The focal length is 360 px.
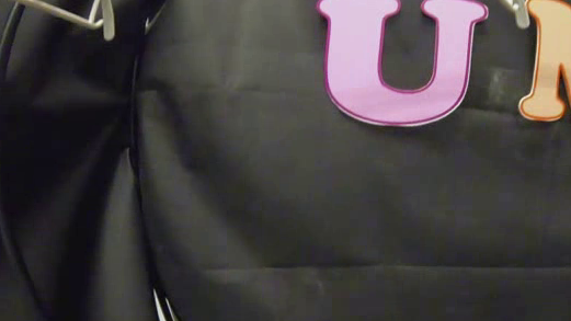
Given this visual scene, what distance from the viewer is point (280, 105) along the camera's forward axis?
579 mm

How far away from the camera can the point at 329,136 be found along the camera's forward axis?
1.891ft

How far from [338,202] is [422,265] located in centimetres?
21.2

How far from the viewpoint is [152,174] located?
0.612 meters

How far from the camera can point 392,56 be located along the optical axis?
548 millimetres

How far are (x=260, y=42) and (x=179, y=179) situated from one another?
0.295 meters

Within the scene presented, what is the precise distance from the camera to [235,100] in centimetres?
58.3

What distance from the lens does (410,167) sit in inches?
22.28

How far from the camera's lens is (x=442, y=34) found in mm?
519

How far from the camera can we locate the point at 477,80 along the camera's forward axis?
1.710 feet

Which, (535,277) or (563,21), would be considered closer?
(563,21)

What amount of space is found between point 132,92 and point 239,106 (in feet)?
0.706

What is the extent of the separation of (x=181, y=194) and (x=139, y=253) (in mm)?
146

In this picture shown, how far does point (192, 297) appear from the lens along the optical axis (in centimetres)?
63.4

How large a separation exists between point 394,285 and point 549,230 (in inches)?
13.16

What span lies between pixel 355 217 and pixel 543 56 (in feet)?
1.561

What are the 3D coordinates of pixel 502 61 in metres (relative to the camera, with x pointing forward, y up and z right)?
(0.504, 0.212, 0.357)

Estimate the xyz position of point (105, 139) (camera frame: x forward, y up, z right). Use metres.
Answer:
(0.550, 0.050, -0.317)

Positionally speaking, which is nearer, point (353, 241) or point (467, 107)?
point (467, 107)

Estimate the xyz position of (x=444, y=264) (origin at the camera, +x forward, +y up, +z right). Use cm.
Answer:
(57.6, -22.1, 29.1)
